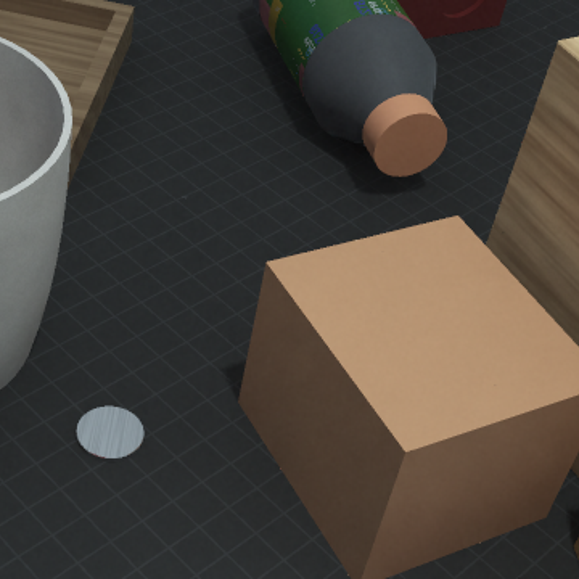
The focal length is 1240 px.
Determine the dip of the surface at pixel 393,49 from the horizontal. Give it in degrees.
29
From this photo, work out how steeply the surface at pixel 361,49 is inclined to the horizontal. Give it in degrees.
40
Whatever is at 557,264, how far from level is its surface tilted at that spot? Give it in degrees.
90
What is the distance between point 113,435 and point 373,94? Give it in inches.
7.0
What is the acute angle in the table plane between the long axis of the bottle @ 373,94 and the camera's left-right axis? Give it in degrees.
72
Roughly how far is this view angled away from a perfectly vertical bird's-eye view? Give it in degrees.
48
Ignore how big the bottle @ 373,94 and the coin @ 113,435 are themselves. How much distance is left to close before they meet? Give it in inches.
5.9
